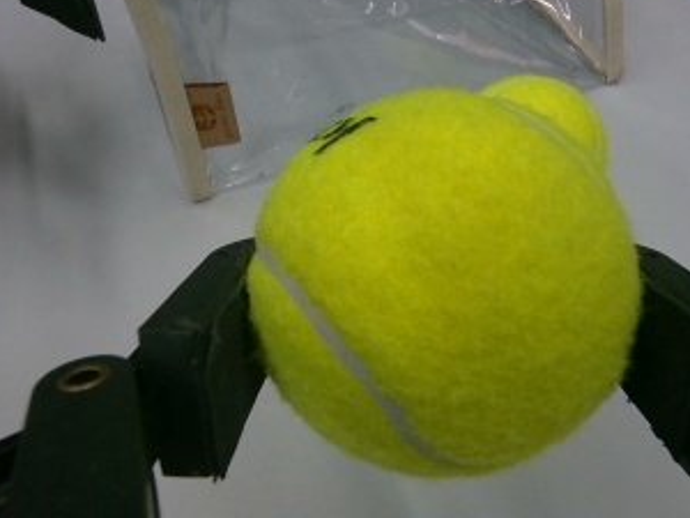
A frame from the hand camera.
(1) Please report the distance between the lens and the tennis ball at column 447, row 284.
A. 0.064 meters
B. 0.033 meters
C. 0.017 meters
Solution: A
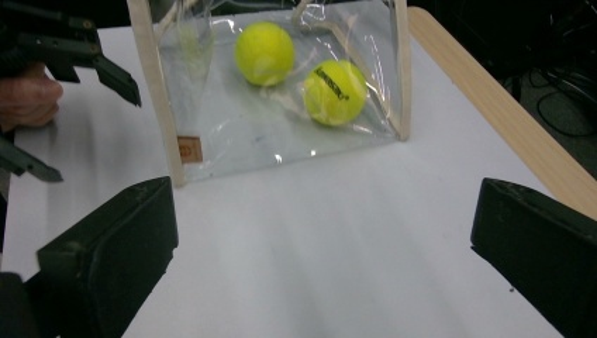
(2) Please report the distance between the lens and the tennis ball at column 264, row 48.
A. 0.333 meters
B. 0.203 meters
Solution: A
